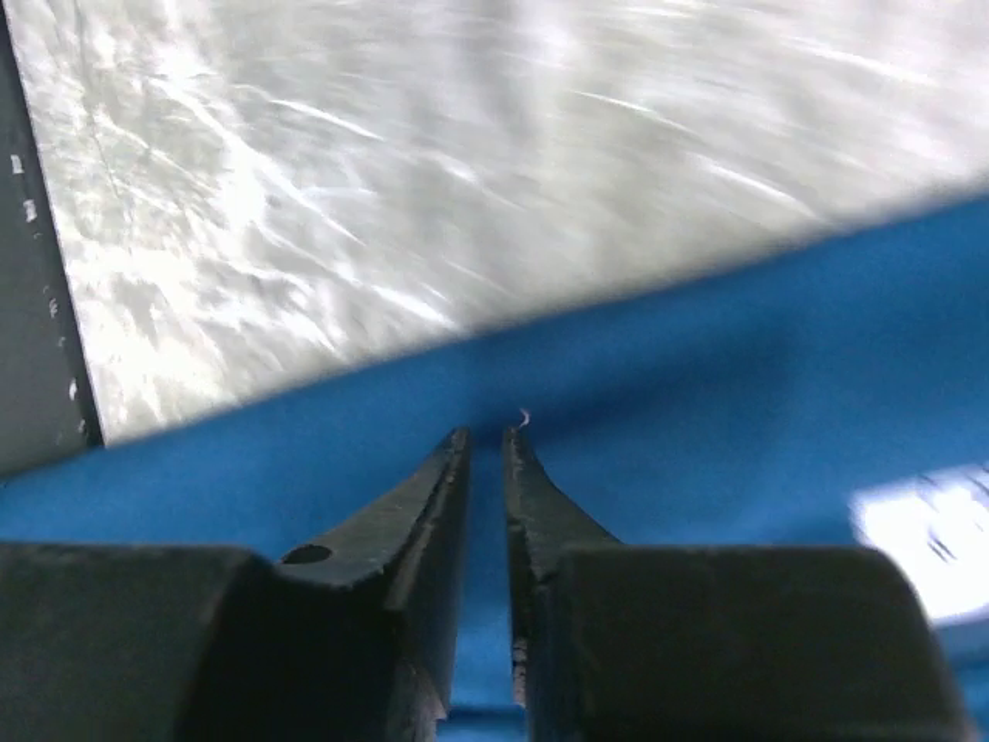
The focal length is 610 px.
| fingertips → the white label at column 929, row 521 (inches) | 5 |
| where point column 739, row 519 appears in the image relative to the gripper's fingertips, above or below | below |
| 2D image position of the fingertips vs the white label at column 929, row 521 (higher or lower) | higher |
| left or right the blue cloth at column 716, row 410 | right |
